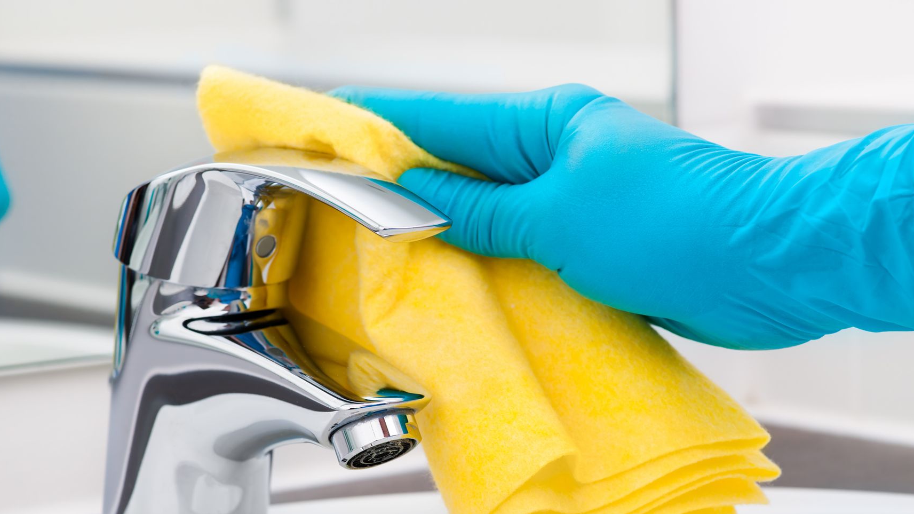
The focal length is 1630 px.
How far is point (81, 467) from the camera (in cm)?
67.7
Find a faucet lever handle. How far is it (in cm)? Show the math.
Pixel: (232, 208)
Endpoints: (118, 232), (435, 208)
Size in pixels = √((435 - 118)² + (232 - 208)²) = 318 px
Real size ≈ 10.2 cm
Distance from the camera = focal length · real size / size in pixels = 1630 · 10.2 / 318 = 52.3 cm
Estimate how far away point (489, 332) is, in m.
0.517
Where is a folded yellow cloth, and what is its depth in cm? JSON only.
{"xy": [505, 366], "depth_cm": 51.1}
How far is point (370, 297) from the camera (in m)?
0.516
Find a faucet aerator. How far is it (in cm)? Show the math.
Pixel: (375, 440)
Endpoints: (336, 452), (416, 426)
Size in pixels = √((416 - 336)² + (452 - 426)²) = 84 px
Real size ≈ 2.6 cm
Distance from the camera = focal length · real size / size in pixels = 1630 · 2.6 / 84 = 50.5 cm
